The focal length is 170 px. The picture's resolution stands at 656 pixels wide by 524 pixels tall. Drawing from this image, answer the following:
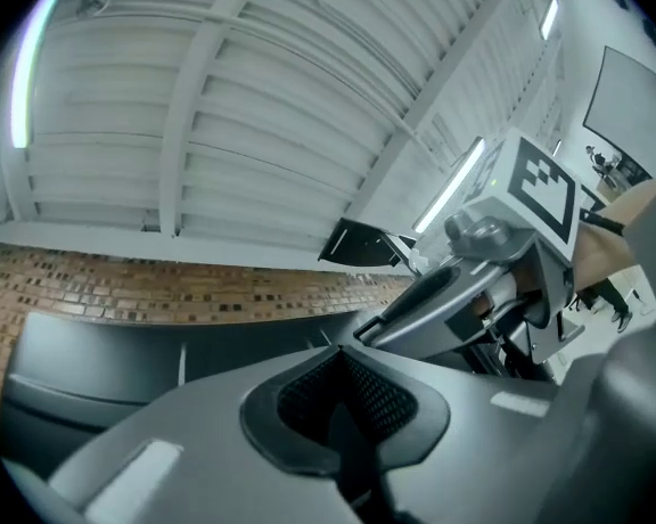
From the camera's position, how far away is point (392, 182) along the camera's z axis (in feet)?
4.883

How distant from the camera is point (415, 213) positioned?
1.941 meters

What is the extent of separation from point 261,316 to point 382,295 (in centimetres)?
111.1

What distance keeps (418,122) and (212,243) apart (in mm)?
1810

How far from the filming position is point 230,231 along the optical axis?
1.293 meters

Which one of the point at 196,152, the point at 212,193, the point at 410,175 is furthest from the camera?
the point at 410,175

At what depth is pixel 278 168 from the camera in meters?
1.113

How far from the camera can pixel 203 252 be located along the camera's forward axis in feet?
3.313

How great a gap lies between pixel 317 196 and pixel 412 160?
3.228 ft

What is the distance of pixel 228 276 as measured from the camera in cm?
96.8

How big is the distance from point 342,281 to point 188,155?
1.445 m

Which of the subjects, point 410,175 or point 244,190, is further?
point 410,175

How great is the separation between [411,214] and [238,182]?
185.0cm

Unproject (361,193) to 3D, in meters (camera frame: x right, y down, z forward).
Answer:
(0.299, -0.622, 1.471)

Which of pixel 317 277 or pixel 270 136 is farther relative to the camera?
pixel 317 277

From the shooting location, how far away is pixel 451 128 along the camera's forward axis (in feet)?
4.015

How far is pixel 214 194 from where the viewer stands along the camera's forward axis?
1050 mm

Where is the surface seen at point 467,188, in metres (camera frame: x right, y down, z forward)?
(1.922, -1.030, 1.878)

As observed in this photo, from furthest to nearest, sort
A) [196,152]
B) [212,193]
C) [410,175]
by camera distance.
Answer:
[410,175] → [212,193] → [196,152]

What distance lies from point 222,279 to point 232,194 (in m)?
0.618

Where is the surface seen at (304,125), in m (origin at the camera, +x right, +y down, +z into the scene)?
(-0.161, -0.906, 0.971)

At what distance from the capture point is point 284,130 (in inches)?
37.39
